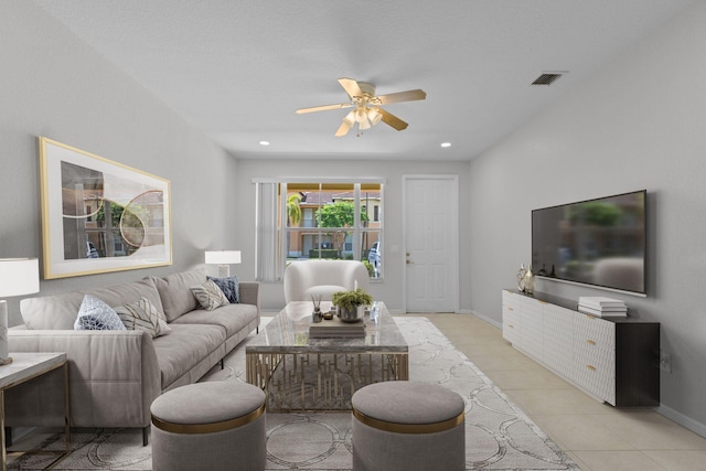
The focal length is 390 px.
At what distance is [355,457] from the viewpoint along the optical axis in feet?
5.80

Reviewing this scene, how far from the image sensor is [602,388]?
2727 mm

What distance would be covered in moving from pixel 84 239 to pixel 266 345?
158cm

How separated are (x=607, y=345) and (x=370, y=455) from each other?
1908 mm

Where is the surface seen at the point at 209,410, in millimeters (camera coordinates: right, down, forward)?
(-629, 766, 1725)

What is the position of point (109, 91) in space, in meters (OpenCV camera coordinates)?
(-1.93, -1.15, 3.13)

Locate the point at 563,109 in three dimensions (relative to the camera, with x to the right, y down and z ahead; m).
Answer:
(2.00, -1.19, 3.75)

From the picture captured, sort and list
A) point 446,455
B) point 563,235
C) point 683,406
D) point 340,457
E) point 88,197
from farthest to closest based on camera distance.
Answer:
point 563,235 → point 88,197 → point 683,406 → point 340,457 → point 446,455

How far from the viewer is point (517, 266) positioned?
187 inches

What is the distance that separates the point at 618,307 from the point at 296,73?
9.94 feet

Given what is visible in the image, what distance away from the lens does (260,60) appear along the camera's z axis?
9.95 feet

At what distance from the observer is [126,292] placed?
295cm

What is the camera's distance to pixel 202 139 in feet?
16.5

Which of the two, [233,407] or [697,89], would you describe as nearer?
[233,407]

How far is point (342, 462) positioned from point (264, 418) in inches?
19.2

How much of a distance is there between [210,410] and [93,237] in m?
1.95

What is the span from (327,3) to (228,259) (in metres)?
3.36

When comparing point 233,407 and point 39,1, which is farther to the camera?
point 39,1

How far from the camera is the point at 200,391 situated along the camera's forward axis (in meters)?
1.91

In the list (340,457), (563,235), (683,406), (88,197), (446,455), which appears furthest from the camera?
(563,235)

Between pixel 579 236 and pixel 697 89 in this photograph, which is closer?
pixel 697 89

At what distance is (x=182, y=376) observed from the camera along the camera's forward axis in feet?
8.52

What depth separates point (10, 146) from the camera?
7.40 feet
